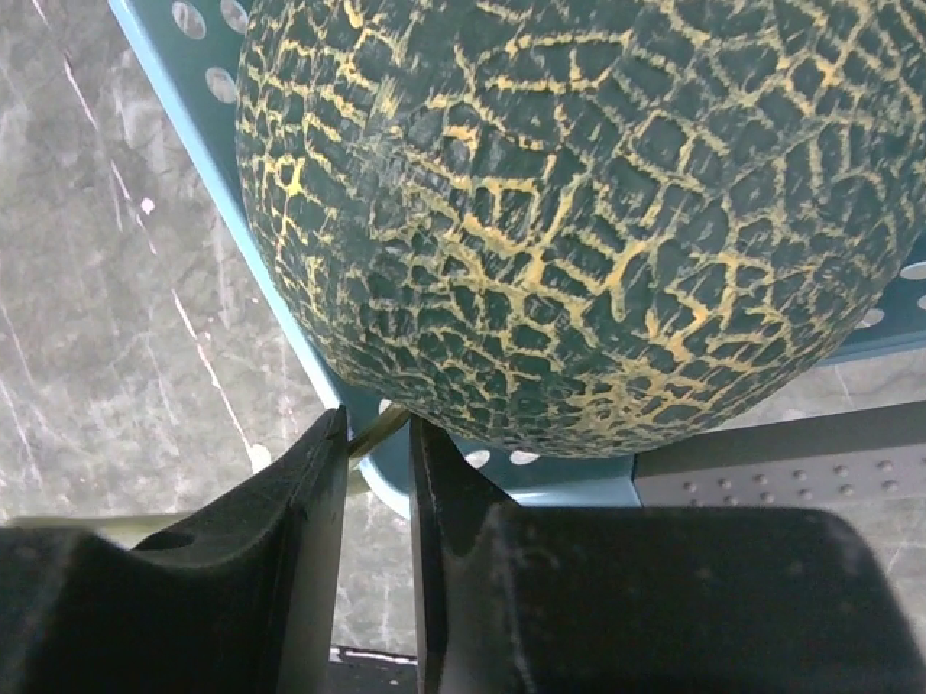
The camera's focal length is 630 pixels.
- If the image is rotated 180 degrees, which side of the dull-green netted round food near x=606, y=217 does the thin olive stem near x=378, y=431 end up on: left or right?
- Right
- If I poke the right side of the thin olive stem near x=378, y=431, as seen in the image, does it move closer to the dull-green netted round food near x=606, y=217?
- No
